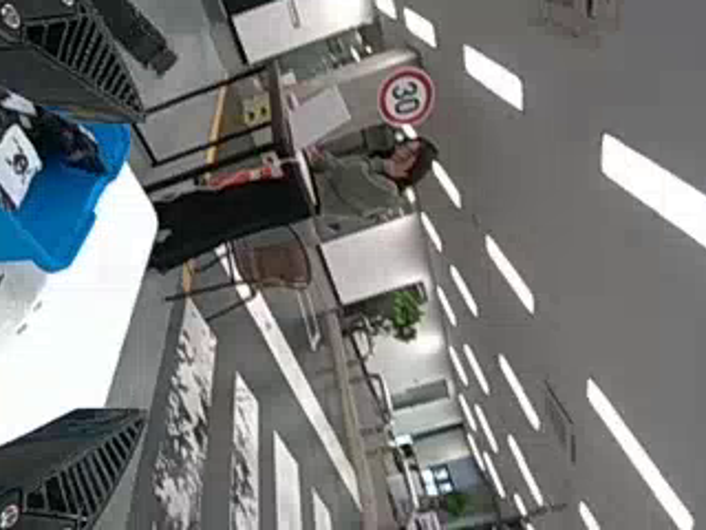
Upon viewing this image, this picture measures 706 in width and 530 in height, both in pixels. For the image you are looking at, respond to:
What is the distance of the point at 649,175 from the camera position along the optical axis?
2644 millimetres

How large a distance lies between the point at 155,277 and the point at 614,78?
9.068 ft

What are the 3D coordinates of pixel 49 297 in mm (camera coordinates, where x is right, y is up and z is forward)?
(-333, -35, 501)

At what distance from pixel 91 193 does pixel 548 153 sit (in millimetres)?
3806

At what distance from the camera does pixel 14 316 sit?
0.442 m

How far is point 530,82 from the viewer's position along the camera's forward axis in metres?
3.699

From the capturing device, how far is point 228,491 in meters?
2.534

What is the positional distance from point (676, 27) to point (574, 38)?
0.830 m

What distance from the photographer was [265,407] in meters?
3.602

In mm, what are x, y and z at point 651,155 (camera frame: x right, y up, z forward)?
(1592, 585, 2649)

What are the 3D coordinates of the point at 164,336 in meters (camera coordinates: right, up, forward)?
(-0.969, -0.368, 2.395)

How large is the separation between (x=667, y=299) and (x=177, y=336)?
2836 mm

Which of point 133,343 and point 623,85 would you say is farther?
point 623,85

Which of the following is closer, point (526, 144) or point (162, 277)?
point (162, 277)

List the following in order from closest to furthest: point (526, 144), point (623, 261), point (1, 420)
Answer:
1. point (1, 420)
2. point (623, 261)
3. point (526, 144)

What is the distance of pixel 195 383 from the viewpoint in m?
2.568

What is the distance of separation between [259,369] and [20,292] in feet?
11.330

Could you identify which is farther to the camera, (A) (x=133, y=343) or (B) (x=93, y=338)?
(A) (x=133, y=343)

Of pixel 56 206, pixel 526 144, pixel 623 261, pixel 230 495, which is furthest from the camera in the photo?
pixel 526 144

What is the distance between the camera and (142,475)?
1.819 meters

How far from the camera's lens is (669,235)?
2742 millimetres

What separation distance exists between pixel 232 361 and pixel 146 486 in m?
1.434

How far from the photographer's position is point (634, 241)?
3071mm
